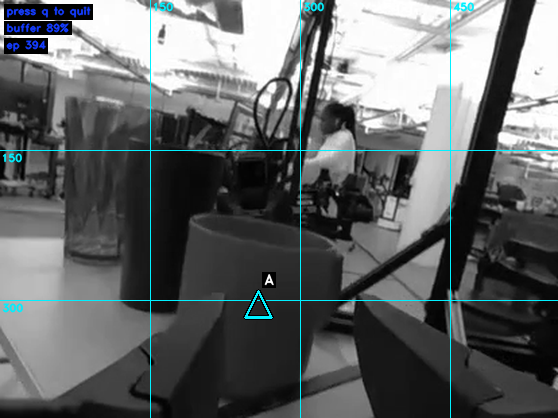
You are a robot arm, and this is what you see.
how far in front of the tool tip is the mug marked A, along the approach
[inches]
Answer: 3.6 inches
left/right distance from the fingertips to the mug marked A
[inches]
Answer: left: 0.4 inches
